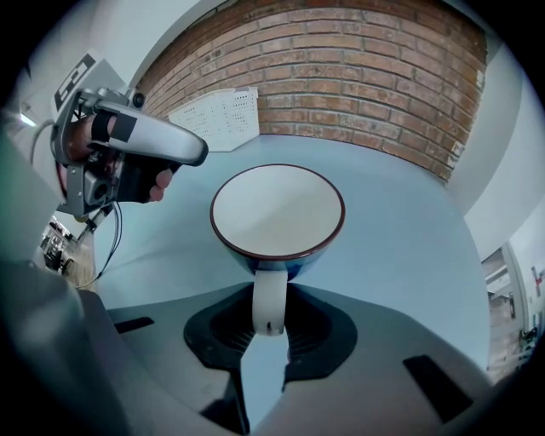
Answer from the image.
What distance separates the basket at [221, 116] from the camera?
=> Approx. 344mm
What distance is there between the basket at [221, 116] and the surface at [380, 243]?
=> Approx. 545mm
Looking at this photo, what's the depth of the surface at [347, 255]?
=> Approx. 167mm
Which one is farther, camera-wise: the surface at [198, 152] or the surface at [370, 159]?
=> The surface at [370, 159]
Say the depth of the surface at [205, 116].
=> Approx. 341mm
By what amount is the surface at [261, 110] deeper than the surface at [387, 190]?
=> Approx. 222mm
